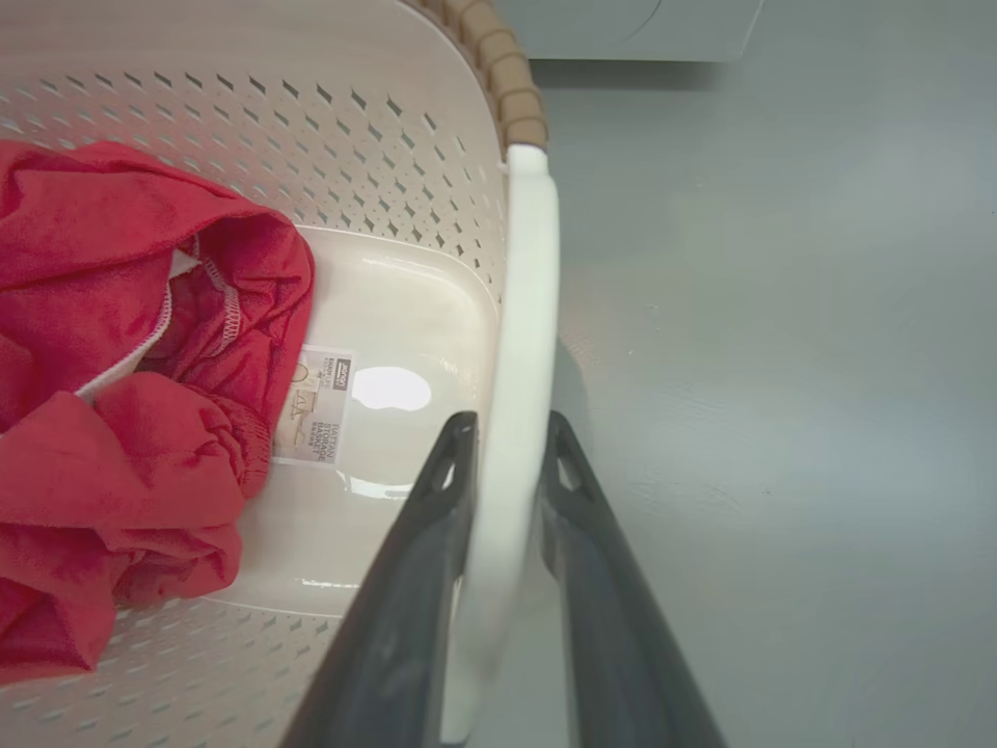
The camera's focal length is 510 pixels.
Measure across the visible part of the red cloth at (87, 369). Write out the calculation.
Physical size ≈ 19.9 cm
Edge pixels: (87, 147), (87, 668)
Apparent size = 668 − 147 = 521 px
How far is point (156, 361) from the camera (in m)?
0.22
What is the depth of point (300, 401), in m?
0.25
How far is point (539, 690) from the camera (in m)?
0.23
